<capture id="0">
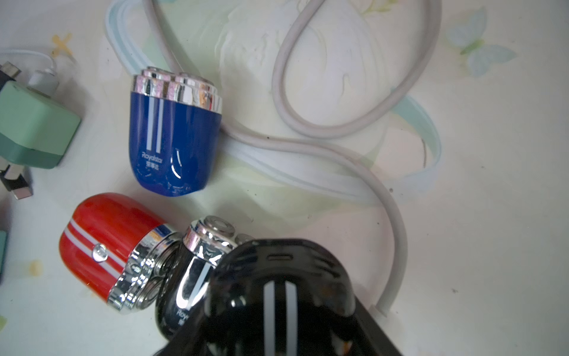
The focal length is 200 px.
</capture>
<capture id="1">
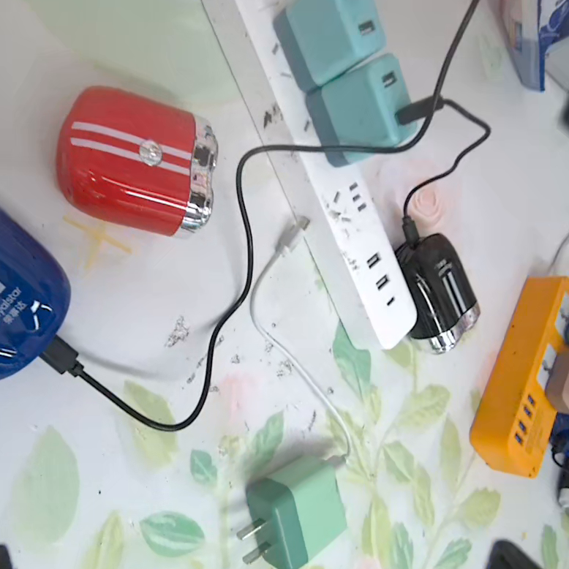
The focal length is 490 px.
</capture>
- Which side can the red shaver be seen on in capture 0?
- Left
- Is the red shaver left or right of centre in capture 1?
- Left
